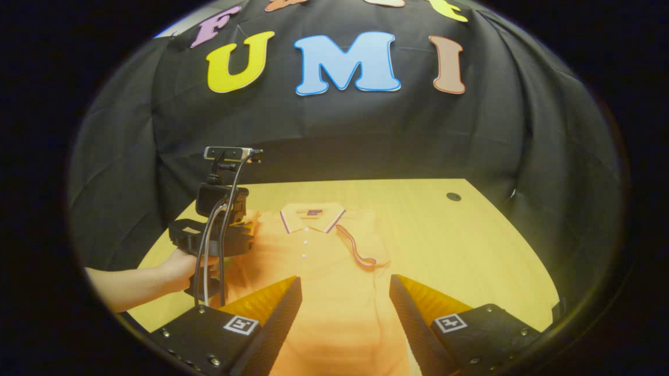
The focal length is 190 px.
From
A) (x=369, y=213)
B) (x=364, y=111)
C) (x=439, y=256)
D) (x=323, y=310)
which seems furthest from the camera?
(x=364, y=111)

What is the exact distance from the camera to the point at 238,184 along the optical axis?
724mm

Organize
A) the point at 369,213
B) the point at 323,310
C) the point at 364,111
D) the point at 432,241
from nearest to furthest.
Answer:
the point at 323,310 < the point at 432,241 < the point at 369,213 < the point at 364,111

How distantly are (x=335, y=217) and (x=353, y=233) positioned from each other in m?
0.098

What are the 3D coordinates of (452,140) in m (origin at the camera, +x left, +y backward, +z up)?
(-0.450, -0.593, 0.219)

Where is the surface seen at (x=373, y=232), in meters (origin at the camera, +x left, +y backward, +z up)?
(-0.090, -0.410, -0.115)

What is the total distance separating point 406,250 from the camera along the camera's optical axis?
35.8 cm

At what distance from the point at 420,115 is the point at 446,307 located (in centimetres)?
66.5

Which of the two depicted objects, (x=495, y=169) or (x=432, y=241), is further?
(x=495, y=169)

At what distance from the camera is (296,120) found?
1.989 ft

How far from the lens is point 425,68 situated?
0.472 metres

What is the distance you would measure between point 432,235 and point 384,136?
1.339 ft

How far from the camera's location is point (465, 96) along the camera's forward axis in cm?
49.4

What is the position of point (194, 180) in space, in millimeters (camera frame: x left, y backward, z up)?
(696, -728, 55)

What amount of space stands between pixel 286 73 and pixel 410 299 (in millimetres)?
736

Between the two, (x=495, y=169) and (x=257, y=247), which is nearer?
(x=257, y=247)

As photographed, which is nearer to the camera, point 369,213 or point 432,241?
point 432,241

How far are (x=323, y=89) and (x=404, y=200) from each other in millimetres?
498

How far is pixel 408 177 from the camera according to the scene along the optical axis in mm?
683

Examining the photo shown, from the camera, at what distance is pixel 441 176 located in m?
0.670

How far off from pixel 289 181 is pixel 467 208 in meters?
0.653

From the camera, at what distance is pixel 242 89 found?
55.1cm

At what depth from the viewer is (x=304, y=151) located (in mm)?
658
